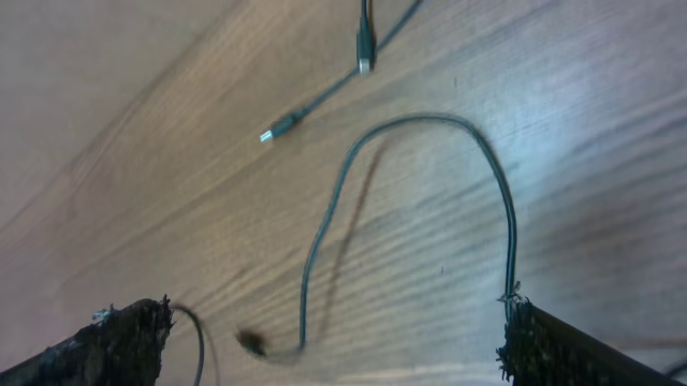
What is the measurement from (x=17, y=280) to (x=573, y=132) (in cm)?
94.6

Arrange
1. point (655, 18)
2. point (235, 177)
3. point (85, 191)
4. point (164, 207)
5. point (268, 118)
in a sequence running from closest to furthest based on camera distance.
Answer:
point (655, 18) < point (268, 118) < point (235, 177) < point (164, 207) < point (85, 191)

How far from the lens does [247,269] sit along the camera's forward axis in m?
0.36

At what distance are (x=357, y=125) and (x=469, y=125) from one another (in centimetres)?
8.8

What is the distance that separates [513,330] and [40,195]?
2.573 feet

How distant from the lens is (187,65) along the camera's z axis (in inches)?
15.67

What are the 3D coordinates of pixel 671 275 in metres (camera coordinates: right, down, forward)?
(0.182, 0.046, 0.190)

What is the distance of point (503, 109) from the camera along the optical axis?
0.23 metres

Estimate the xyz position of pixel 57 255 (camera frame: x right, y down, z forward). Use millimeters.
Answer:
(-486, 111, 592)

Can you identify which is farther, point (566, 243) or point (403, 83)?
point (403, 83)

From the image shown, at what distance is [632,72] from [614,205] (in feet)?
0.25

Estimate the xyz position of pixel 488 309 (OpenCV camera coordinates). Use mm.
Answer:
(102, 81, 238)

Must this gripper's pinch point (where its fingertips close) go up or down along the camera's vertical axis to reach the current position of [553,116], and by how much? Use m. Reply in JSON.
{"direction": "up", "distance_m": 0.082}

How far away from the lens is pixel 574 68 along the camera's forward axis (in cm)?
20.9

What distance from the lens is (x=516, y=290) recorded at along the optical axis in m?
0.23

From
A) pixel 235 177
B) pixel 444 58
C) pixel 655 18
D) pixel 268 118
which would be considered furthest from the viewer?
pixel 235 177

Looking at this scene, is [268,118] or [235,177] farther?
[235,177]

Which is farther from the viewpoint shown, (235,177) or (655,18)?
(235,177)

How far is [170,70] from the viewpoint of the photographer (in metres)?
0.41

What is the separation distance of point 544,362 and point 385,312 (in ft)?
0.68

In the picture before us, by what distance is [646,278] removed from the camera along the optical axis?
0.20 meters

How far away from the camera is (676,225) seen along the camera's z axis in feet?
0.62

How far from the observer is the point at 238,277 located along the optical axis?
0.36 metres

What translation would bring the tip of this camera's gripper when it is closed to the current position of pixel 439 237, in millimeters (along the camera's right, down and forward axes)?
(73, -1, 160)

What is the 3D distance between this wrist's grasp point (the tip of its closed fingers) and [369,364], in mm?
222

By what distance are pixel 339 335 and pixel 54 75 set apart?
40.4 centimetres

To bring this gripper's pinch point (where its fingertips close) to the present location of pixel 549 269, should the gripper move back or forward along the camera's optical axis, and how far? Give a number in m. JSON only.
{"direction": "forward", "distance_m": 0.125}
